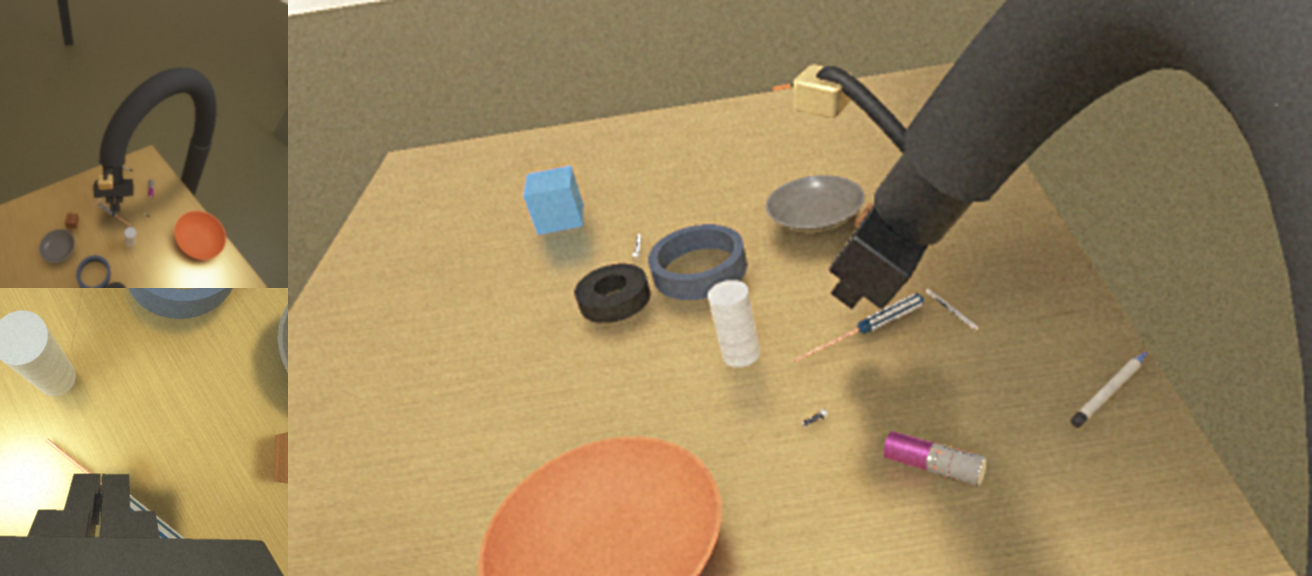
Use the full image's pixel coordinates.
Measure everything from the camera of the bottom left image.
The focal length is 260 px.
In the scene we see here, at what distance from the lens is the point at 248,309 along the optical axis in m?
0.219

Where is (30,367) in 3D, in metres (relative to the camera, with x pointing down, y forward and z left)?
(-0.037, 0.146, 0.067)

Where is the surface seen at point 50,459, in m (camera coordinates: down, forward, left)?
(0.022, 0.200, 0.074)

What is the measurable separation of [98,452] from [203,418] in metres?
0.085

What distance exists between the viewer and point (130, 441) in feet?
0.666

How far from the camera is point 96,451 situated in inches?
7.93

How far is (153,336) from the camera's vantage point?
0.215 meters

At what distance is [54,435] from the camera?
20.2cm

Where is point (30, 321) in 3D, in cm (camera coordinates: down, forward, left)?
(-6.3, 14.3, 6.6)

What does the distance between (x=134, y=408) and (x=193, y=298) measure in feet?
0.296

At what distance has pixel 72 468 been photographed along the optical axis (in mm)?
199

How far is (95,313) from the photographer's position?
0.710 ft

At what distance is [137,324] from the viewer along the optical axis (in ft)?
0.708

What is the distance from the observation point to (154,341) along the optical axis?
214 millimetres
